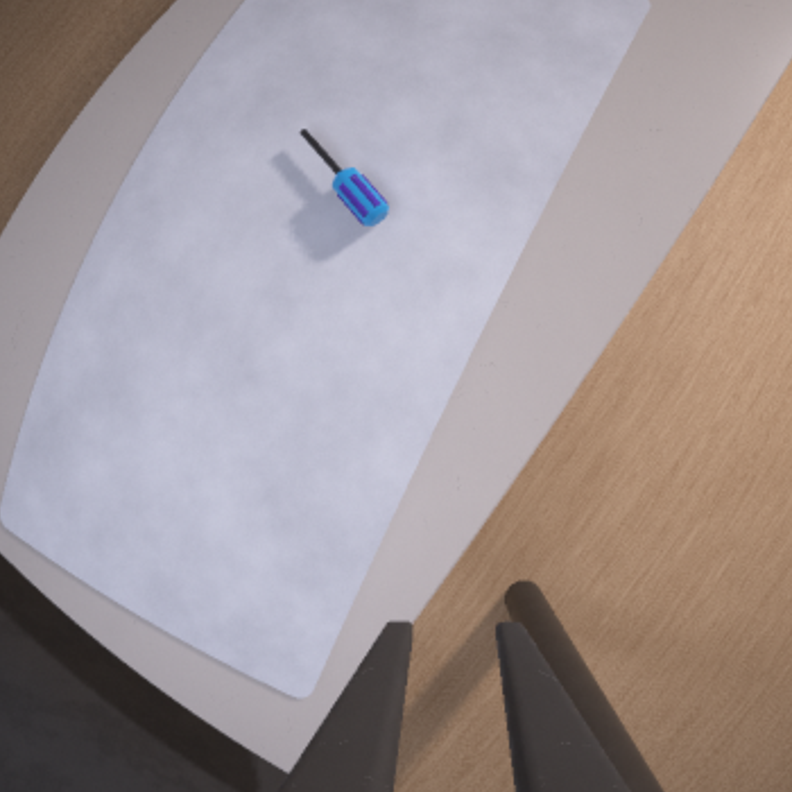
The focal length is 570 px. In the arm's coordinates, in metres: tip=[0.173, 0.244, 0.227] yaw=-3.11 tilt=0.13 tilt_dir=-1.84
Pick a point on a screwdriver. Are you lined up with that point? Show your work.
Screwdriver: at (354, 188)
Where the gripper would land: (440, 485)
Offset right in the picture ≈ -0.063 m
Offset up in the picture ≈ 0.210 m
Picture right, in the arm's axes = (cos(yaw), sin(yaw)) = (cos(-3.11), sin(-3.11)) = (-1.000, -0.032)
Picture up, in the arm's axes = (-sin(yaw), cos(yaw)) = (0.032, -1.000)
Move = offset right * picture right + offset up * picture up = -0.063 * (-1.000, -0.032) + 0.210 * (0.032, -1.000) = (0.070, -0.208) m
Goal = tip + move = (0.173, 0.244) + (0.070, -0.208) = (0.243, 0.036) m
Length of the move = sqrt(0.070^2 + (-0.208)^2) = 0.219 m
Lined up (within 0.02 m)? 0.219 >= 0.02, so no
